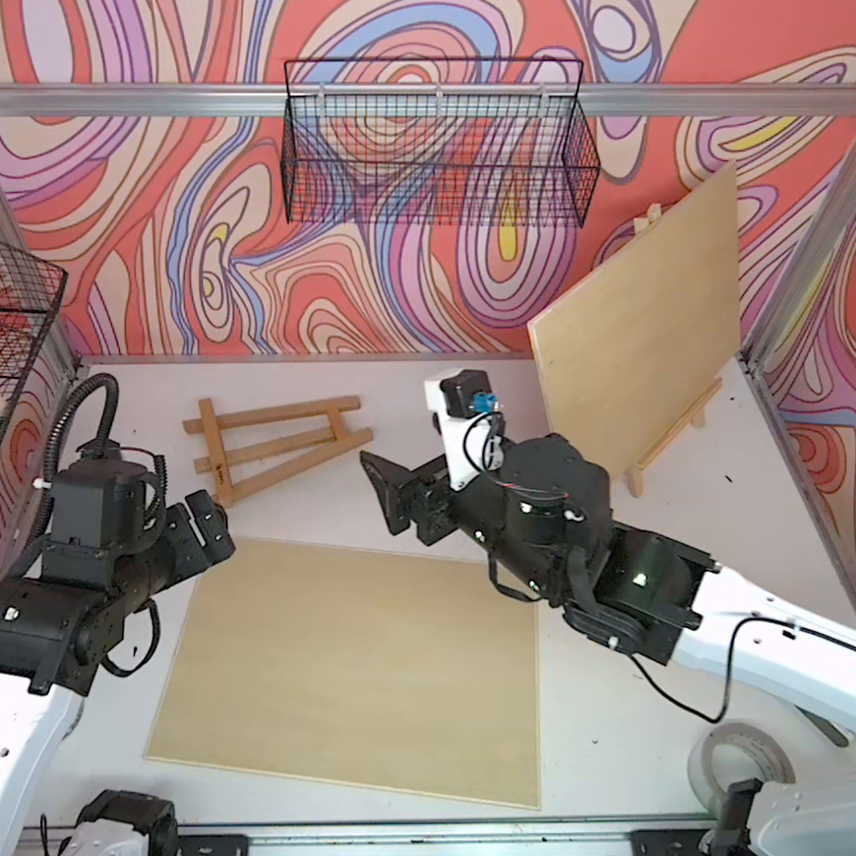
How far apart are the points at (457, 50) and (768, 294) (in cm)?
65.9
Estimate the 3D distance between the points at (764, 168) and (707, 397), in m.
0.326
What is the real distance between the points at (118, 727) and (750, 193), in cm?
109.9
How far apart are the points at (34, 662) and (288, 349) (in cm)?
85.9
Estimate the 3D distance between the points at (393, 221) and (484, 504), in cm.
63.9
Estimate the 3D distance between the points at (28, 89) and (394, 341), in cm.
64.1
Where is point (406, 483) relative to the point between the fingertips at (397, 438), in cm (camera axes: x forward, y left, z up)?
-9.2, -0.5, -3.5
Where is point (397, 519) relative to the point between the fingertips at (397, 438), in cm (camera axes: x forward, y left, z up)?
-7.6, 0.2, -6.5
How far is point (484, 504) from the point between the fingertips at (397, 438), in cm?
13.2
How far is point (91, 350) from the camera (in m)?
1.252
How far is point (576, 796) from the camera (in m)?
0.800
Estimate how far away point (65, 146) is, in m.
0.973
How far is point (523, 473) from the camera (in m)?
0.485
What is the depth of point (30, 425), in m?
1.154
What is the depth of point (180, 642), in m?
0.909
